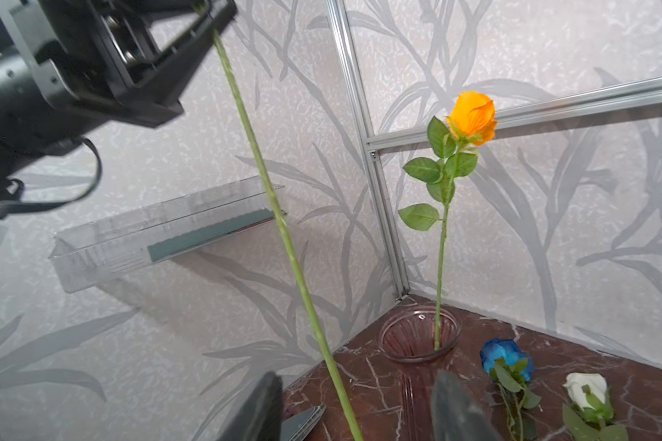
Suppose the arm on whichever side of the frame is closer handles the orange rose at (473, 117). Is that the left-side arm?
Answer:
no
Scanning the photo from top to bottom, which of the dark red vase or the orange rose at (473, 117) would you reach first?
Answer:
the orange rose
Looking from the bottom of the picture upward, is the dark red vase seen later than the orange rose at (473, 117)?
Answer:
no
